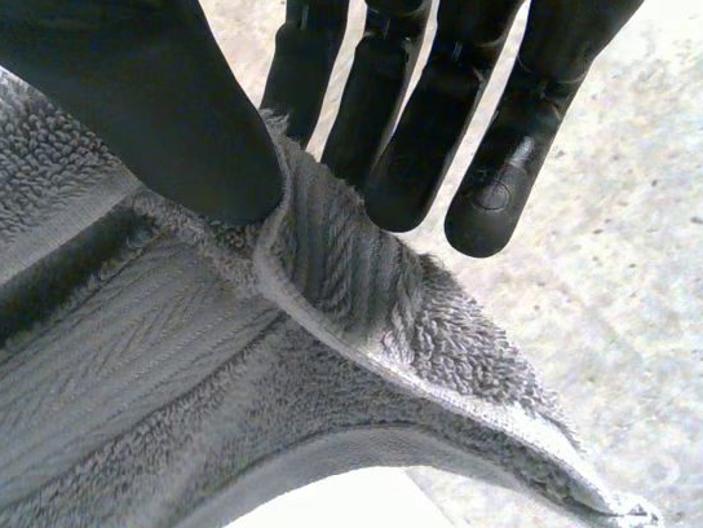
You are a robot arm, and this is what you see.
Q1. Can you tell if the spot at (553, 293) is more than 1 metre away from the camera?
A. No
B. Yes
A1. A

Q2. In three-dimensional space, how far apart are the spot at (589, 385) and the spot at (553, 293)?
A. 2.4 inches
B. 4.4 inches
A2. B

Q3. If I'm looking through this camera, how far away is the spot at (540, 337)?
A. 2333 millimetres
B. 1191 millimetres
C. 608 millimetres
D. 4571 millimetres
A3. C

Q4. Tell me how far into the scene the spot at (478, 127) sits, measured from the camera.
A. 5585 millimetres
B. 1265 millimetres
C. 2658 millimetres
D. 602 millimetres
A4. D

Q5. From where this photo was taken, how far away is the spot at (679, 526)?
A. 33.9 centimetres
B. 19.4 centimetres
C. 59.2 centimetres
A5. C

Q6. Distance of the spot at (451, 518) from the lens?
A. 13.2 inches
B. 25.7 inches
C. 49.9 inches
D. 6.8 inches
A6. B

